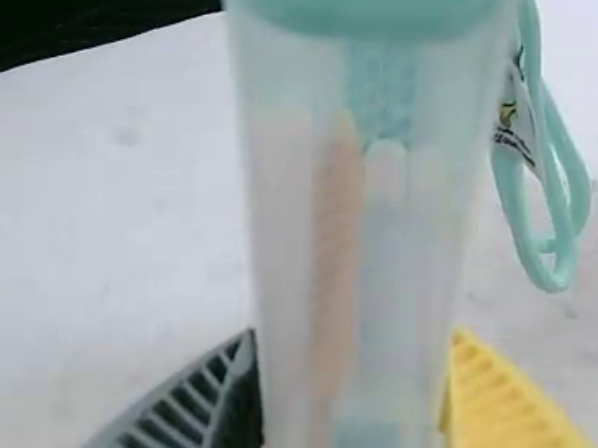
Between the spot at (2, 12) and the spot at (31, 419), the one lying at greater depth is the spot at (2, 12).
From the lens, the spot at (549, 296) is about 28.8 cm away.
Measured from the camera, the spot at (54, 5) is 61.4 cm away.
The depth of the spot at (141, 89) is 41.3 cm.
